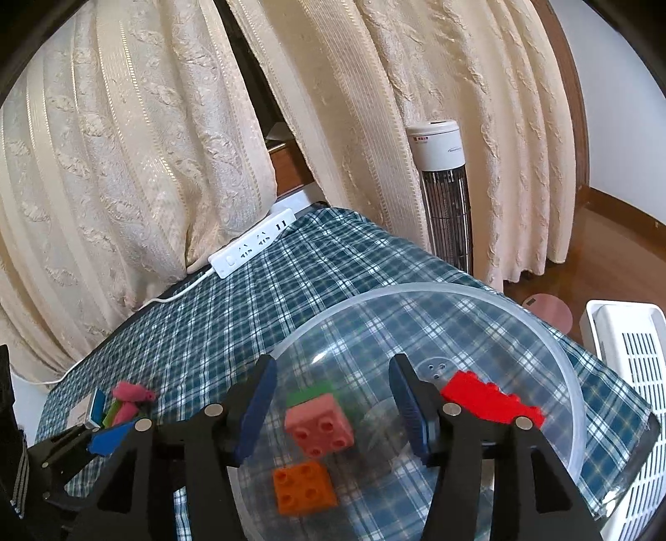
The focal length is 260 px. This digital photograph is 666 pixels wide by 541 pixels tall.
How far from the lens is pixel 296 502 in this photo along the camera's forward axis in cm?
11.1

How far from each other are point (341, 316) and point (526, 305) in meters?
1.127

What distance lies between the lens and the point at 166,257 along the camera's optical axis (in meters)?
0.429

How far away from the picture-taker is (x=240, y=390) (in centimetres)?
8.9

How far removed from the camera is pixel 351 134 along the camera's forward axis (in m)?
0.436

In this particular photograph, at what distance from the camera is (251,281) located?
38.7 centimetres

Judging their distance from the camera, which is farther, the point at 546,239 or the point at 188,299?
the point at 546,239

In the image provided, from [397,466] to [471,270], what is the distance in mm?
681

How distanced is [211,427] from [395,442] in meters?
0.121

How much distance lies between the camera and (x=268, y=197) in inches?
17.05

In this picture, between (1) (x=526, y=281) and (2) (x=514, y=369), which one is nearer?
(2) (x=514, y=369)

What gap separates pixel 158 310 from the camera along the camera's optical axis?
466 mm

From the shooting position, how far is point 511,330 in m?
0.163

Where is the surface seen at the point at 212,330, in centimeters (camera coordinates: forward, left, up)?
(32.1, 16.7, -5.1)

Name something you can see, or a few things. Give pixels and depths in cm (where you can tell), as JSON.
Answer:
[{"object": "white slotted basket", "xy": [633, 375]}, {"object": "tower heater", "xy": [441, 187], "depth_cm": 49.1}, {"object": "pink block", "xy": [319, 425], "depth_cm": 13.6}, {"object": "green block", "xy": [312, 393], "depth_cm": 16.5}, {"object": "orange block", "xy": [304, 487], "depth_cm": 11.8}, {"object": "clear plastic bowl", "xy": [416, 287]}]

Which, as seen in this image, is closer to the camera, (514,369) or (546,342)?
(546,342)

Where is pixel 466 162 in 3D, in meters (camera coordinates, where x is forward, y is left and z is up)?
(0.616, -0.388, 0.385)

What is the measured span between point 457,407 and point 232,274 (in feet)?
1.424
